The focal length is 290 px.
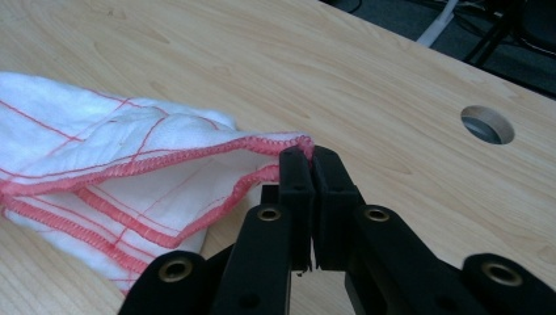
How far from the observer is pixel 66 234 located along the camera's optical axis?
0.580ft

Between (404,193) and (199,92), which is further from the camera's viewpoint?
(199,92)

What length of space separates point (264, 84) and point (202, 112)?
71 mm

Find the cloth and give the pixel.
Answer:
(110, 171)

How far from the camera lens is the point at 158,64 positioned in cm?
28.5

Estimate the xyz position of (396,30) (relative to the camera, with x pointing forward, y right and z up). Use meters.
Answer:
(1.467, 0.616, 0.654)

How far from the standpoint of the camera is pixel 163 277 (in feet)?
0.183

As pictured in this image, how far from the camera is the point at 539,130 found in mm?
273

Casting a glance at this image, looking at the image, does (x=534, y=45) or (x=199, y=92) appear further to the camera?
(x=534, y=45)

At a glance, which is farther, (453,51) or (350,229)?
(453,51)

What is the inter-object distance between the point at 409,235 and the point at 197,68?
27.0cm

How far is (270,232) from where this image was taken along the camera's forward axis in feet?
0.219

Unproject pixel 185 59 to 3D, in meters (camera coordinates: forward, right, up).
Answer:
(0.293, -0.095, 0.100)

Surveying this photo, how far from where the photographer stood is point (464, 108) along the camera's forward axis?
0.284 m

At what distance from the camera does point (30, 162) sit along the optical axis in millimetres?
181

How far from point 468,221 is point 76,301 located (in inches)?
10.51

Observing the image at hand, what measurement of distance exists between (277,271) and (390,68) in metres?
0.307

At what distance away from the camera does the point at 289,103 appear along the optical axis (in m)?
0.269
